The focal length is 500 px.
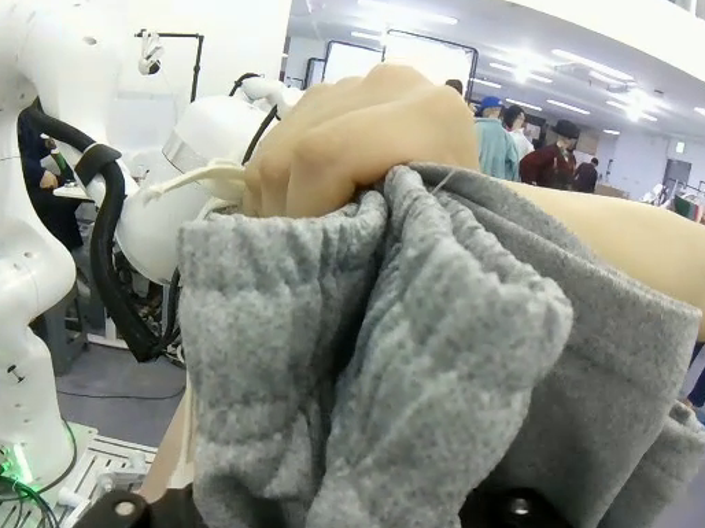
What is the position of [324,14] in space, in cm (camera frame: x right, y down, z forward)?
(-30.6, -302.1, 549.1)

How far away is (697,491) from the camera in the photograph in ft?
6.416

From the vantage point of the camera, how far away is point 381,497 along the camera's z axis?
0.225ft

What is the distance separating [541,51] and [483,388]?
19.113 feet

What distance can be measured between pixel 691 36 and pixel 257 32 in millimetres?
3823

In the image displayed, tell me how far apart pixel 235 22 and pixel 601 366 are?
13.386 feet

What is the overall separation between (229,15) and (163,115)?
5.543 ft

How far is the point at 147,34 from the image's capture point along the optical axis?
7.096ft

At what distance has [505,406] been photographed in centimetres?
6.4

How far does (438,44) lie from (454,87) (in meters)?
0.513

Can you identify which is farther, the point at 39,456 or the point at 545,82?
the point at 545,82

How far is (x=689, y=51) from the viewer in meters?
3.471

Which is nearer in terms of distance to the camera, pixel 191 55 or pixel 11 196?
pixel 11 196

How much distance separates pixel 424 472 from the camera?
0.066 m

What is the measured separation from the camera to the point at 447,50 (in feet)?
14.021

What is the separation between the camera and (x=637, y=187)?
6.184 m

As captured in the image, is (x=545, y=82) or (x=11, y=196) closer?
(x=11, y=196)

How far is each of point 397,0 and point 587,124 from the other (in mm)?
3357

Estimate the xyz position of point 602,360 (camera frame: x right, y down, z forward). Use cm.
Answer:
(4.9, 1.8, 8.7)

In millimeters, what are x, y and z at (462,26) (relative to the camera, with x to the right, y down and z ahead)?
(1199, -2544, 4834)

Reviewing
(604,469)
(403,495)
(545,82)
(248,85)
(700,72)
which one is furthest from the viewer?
(545,82)

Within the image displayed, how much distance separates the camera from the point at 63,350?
7.004ft

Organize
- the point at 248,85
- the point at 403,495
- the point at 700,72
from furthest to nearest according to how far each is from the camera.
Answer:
1. the point at 700,72
2. the point at 248,85
3. the point at 403,495
